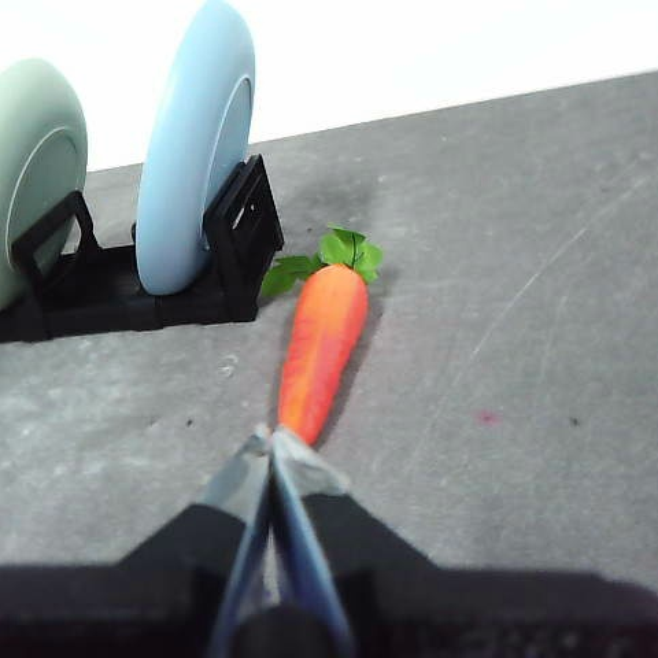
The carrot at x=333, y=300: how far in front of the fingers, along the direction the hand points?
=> 8.7 inches
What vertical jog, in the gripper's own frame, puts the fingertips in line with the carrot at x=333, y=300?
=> 1.7 inches down
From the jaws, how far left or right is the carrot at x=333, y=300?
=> 1.4 inches right
